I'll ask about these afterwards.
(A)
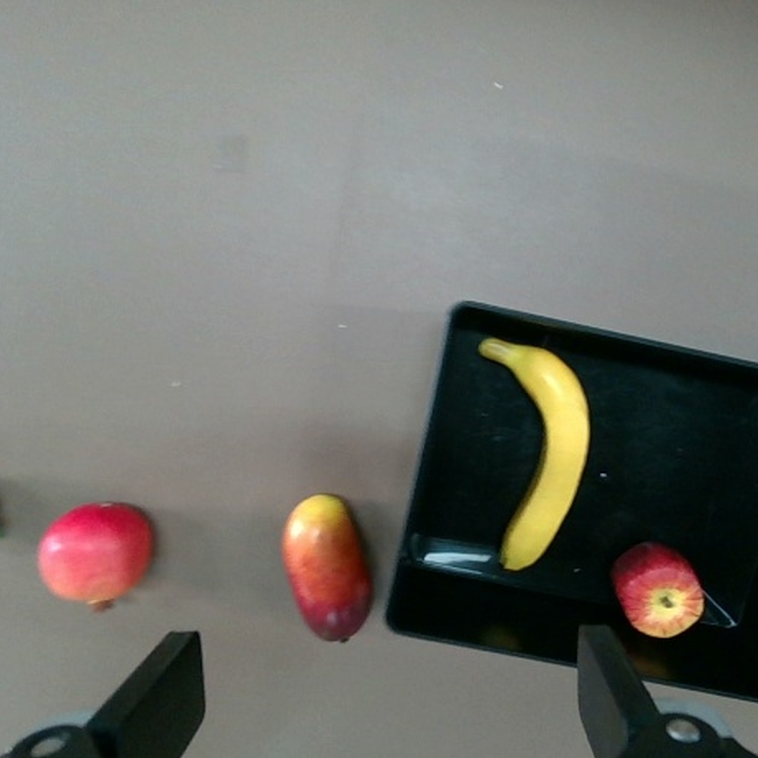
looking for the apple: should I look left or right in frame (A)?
Right.
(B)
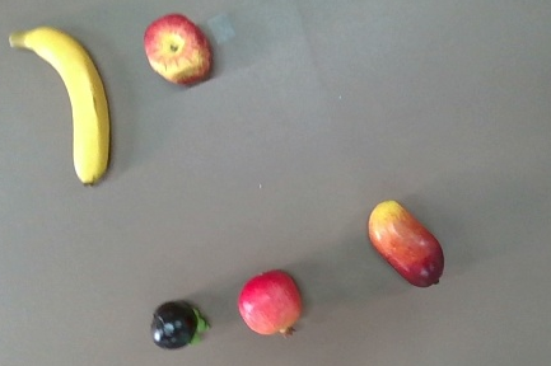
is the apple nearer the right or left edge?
Left.
